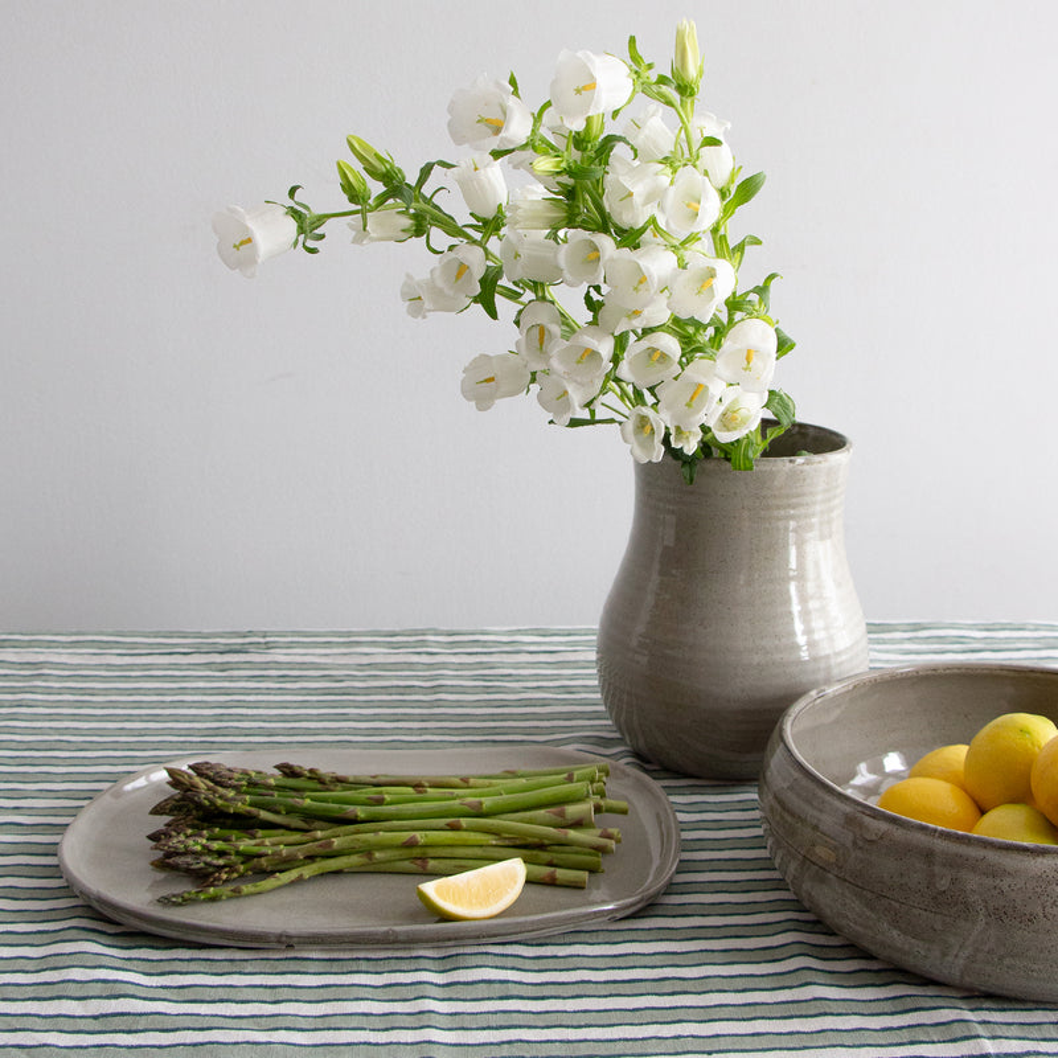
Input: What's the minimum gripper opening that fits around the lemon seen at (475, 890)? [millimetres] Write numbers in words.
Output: Twenty-four millimetres.
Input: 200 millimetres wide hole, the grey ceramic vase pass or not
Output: Yes.
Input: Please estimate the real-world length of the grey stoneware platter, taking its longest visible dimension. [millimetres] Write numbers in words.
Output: Three hundred eighteen millimetres.
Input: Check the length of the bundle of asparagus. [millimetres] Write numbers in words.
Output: Two hundred fifty-four millimetres.
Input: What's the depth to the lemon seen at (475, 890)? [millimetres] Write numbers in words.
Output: Nine hundred seventy-six millimetres.
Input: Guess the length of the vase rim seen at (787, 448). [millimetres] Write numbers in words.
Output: One hundred twenty-seven millimetres.
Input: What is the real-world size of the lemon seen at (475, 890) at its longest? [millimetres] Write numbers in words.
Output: Fifty-two millimetres.
